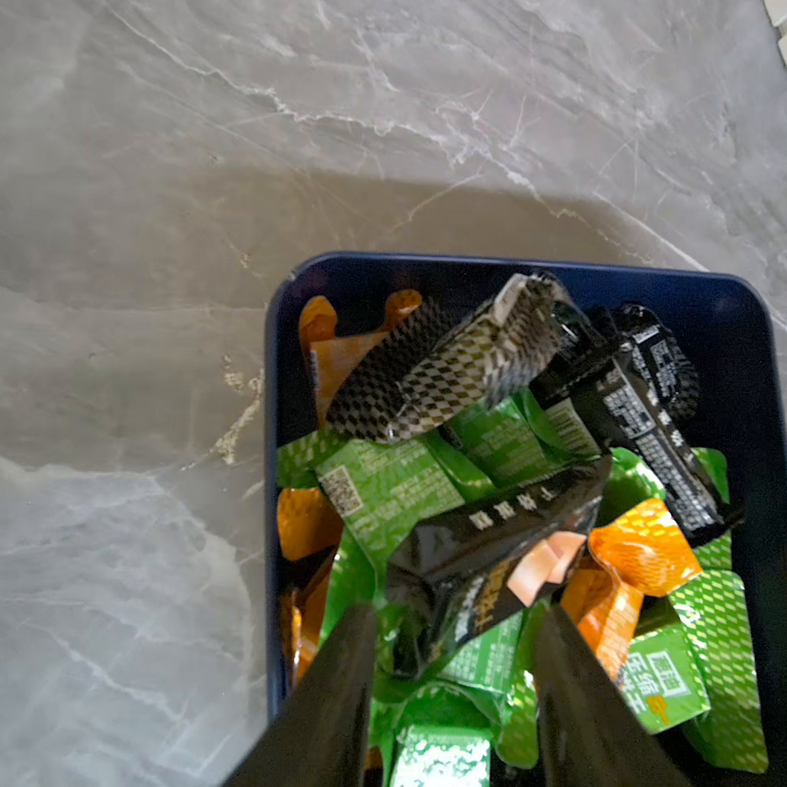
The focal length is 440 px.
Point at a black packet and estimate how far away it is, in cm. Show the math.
Position in the image: (455, 561)
Opposite edges: (401, 610), (606, 481)
Apparent span = sqrt((606 - 401)^2 + (610 - 481)^2) = 242 px
Actual span ≈ 7.0 cm
Depth = focal length * actual span / apparent span = 440 * 7.0 / 242 = 12.7 cm
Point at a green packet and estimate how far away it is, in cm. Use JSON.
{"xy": [726, 733], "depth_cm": 17.6}
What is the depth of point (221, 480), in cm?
16.1
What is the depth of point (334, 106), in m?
0.190
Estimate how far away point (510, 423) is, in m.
0.153
